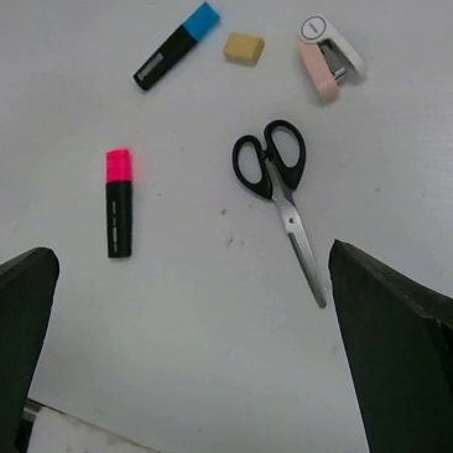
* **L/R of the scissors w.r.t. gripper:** Right.
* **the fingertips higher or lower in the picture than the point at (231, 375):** Higher.
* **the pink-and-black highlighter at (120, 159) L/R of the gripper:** Left.
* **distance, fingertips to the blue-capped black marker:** 37 cm.
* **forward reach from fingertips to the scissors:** 19 cm.
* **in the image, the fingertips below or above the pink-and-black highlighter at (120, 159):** Below.
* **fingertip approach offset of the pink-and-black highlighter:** 25 cm.
